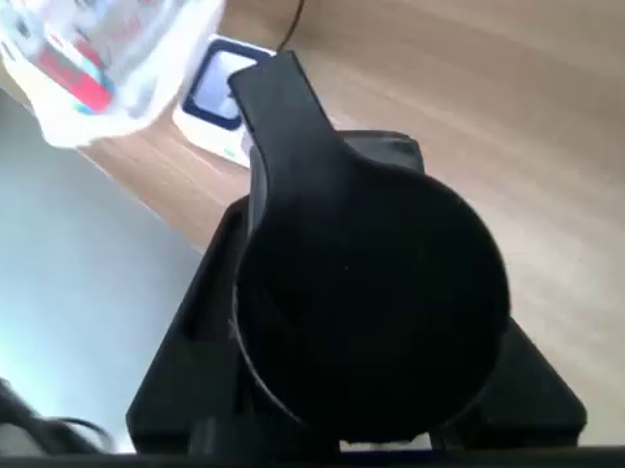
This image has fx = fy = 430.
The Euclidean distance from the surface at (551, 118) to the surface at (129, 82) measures 50.0 centimetres.
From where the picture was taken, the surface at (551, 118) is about 41.0 centimetres away.
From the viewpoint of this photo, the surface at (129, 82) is 55.7 centimetres away.
